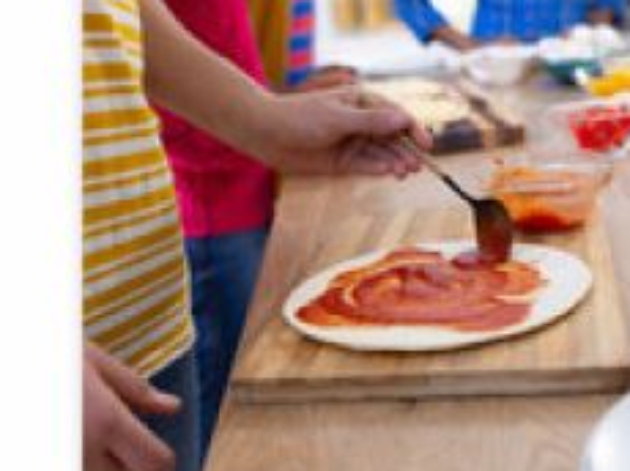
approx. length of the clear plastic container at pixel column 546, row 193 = 0.11 m
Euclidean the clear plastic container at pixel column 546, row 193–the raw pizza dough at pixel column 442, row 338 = 0.30 m
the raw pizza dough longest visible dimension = 0.25 m
